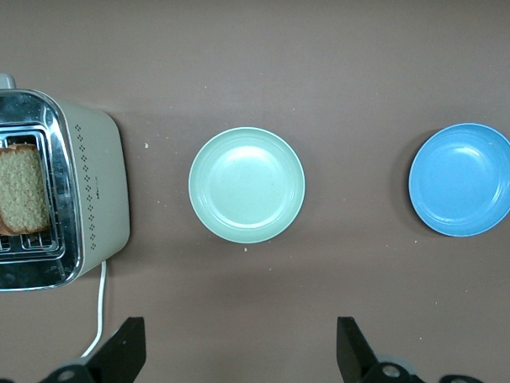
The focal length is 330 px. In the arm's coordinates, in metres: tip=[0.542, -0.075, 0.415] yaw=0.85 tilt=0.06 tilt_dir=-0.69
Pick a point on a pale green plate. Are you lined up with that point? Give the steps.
Pale green plate: at (246, 176)
Spot straight below the gripper: (256, 201)
Error right in the image ≈ -0.017 m
Error up in the image ≈ 0.044 m
Image right, in the arm's axes = (cos(yaw), sin(yaw)) = (cos(0.85), sin(0.85)) = (0.660, 0.751)
Image up, in the arm's axes = (-sin(yaw), cos(yaw)) = (-0.751, 0.660)
Move = error right × image right + error up × image up = -0.017 × (0.660, 0.751) + 0.044 × (-0.751, 0.660) = (-0.044, 0.016) m
Target = tip + move = (0.542, -0.075) + (-0.044, 0.016) = (0.498, -0.059) m
Distance to move = √((-0.044)² + 0.016²) = 0.047 m
Lined up (within 0.02 m)? 0.047 ≥ 0.02, so no
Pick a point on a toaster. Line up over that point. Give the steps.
Toaster: at (76, 137)
Spot straight below the gripper: (256, 201)
Error right in the image ≈ -0.224 m
Error up in the image ≈ 0.109 m
Image right, in the arm's axes = (cos(yaw), sin(yaw)) = (cos(0.85), sin(0.85)) = (0.660, 0.751)
Image up, in the arm's axes = (-sin(yaw), cos(yaw)) = (-0.751, 0.660)
Move = error right × image right + error up × image up = -0.224 × (0.660, 0.751) + 0.109 × (-0.751, 0.660) = (-0.230, -0.096) m
Target = tip + move = (0.542, -0.075) + (-0.230, -0.096) = (0.312, -0.171) m
Distance to move = √((-0.230)² + (-0.096)²) = 0.249 m
Lined up before moving (within 0.02 m)? 0.249 ≥ 0.02, so no
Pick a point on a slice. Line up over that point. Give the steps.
Slice: at (19, 204)
Spot straight below the gripper: (256, 201)
Error right in the image ≈ -0.272 m
Error up in the image ≈ 0.031 m
Image right, in the arm's axes = (cos(yaw), sin(yaw)) = (cos(0.85), sin(0.85)) = (0.660, 0.751)
Image up, in the arm's axes = (-sin(yaw), cos(yaw)) = (-0.751, 0.660)
Move = error right × image right + error up × image up = -0.272 × (0.660, 0.751) + 0.031 × (-0.751, 0.660) = (-0.203, -0.184) m
Target = tip + move = (0.542, -0.075) + (-0.203, -0.184) = (0.339, -0.259) m
Distance to move = √((-0.203)² + (-0.184)²) = 0.274 m
Lined up before moving (within 0.02 m)? 0.274 ≥ 0.02, so no
